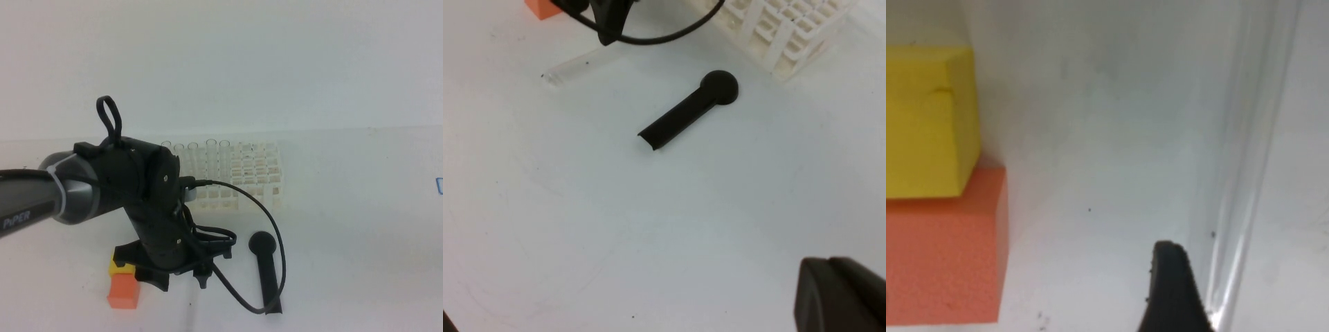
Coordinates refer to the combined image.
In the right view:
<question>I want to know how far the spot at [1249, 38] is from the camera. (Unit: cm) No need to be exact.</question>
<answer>15 centimetres</answer>
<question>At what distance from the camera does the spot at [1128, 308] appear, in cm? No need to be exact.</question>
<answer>18 centimetres</answer>
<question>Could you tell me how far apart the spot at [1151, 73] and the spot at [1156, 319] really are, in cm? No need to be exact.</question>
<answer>10 centimetres</answer>
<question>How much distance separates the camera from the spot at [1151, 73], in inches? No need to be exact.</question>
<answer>6 inches</answer>
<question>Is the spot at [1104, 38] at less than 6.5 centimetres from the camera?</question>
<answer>No</answer>
